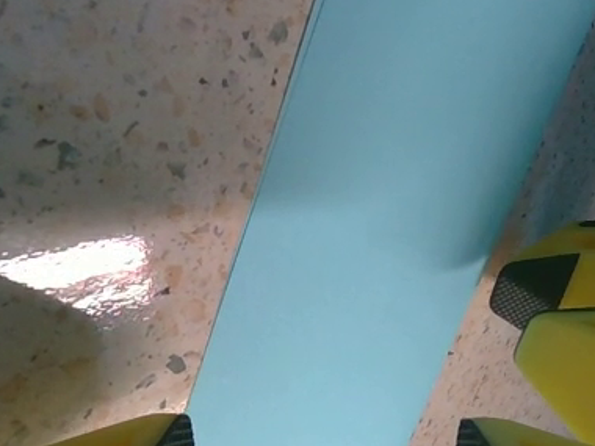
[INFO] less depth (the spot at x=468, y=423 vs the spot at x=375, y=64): spot at x=468, y=423
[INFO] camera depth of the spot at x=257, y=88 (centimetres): 9.4
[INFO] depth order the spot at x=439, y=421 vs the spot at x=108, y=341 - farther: spot at x=439, y=421
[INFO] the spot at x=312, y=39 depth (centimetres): 9.8
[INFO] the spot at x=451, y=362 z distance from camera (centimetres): 19.4
